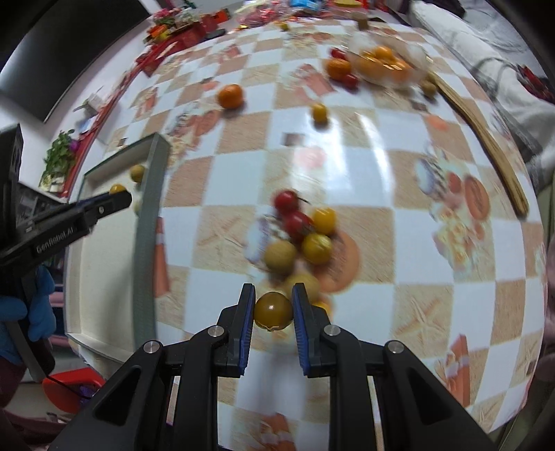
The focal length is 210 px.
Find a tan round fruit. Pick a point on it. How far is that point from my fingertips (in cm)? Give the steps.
Where the fingertips would meet: at (273, 295), depth ≈ 12.9 cm
Tan round fruit: at (280, 254), depth ≈ 16.4 cm
Forward = object depth - fingertip depth = 16.4 - 12.9 = 3.5 cm
Right of the fingertips ≈ 0.5 cm
Down from the fingertips ≈ -2.3 cm
Straight-line distance = √(forward² + right² + down²) = √(3.5² + 0.5² + (-2.3)²) = 4.2 cm
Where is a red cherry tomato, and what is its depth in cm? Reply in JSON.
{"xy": [349, 80], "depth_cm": 20.5}
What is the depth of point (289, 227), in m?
0.170
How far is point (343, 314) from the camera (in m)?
0.158
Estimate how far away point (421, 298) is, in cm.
14.2
